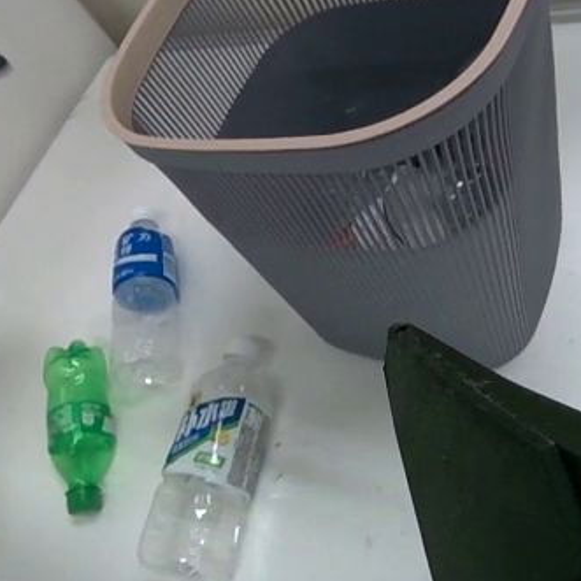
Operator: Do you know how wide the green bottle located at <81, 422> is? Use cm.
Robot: roughly 6 centimetres
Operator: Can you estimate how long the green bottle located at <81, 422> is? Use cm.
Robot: roughly 16 centimetres
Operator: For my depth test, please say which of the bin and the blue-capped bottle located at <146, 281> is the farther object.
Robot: the blue-capped bottle
